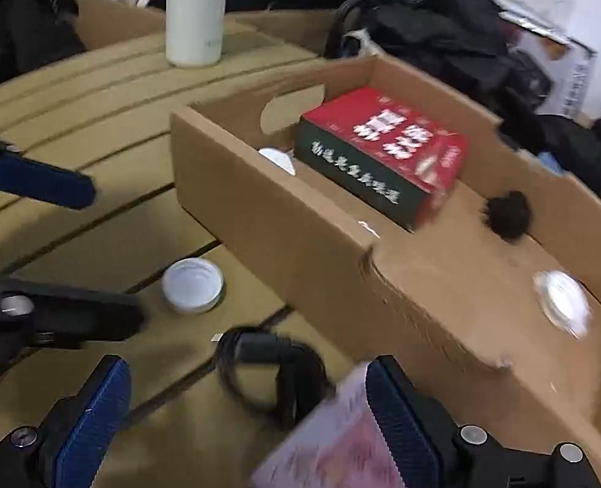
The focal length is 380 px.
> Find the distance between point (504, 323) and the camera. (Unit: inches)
8.3
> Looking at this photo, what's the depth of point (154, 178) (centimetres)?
23.6
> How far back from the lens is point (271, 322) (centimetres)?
18.2
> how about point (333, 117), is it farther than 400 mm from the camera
No.
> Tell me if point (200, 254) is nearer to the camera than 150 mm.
No.
